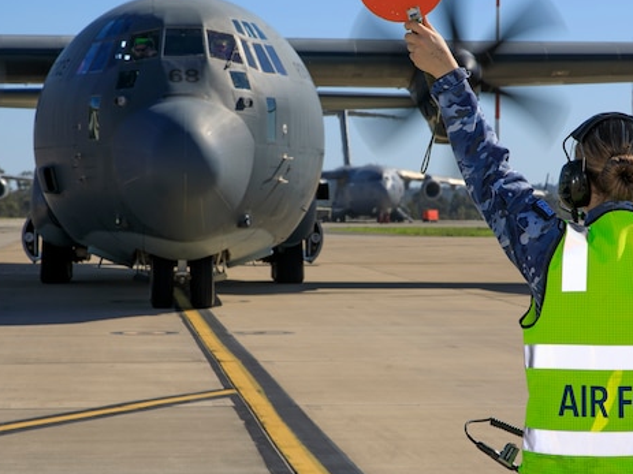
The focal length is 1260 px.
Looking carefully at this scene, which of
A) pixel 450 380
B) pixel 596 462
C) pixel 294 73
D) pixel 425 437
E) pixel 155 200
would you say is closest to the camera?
pixel 596 462

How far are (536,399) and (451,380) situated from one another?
6943 mm

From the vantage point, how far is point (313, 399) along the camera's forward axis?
8979mm

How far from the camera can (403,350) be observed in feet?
38.9

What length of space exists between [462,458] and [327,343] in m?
5.40

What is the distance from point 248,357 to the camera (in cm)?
1125

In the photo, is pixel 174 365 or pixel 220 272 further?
pixel 220 272

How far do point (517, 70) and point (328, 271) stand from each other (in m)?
6.07

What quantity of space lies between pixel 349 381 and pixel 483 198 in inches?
267

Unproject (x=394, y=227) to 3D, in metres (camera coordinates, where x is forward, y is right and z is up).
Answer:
(75.39, 4.66, 0.57)

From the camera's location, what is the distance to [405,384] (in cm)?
970

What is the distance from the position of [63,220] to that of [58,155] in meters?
0.89

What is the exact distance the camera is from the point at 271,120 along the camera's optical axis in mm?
15210

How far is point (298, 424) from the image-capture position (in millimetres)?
8011

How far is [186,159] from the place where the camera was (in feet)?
44.3

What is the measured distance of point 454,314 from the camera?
51.0 ft

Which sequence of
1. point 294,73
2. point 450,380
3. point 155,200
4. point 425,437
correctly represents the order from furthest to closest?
point 294,73, point 155,200, point 450,380, point 425,437

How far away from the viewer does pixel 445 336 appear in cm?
1306

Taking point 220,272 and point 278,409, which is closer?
point 278,409

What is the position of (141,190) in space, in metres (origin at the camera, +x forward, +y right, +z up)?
(13.73, -1.90, 0.50)

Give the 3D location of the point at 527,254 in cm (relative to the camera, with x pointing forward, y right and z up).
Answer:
(307, 51, -4)

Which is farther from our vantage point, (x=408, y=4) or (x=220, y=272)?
(x=220, y=272)

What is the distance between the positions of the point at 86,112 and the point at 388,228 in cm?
5704
